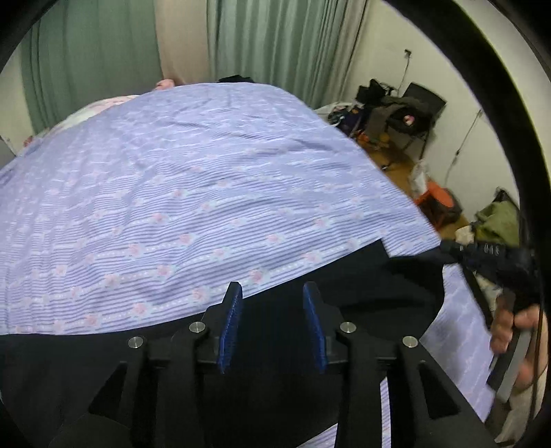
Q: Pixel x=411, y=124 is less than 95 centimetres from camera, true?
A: no
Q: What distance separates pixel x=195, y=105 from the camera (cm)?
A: 65.8 centimetres
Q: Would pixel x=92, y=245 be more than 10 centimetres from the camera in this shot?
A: yes
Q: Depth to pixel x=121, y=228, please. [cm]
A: 29.8 centimetres
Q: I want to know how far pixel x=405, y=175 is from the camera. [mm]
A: 1589 millimetres
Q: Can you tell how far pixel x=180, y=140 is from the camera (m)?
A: 0.484 metres
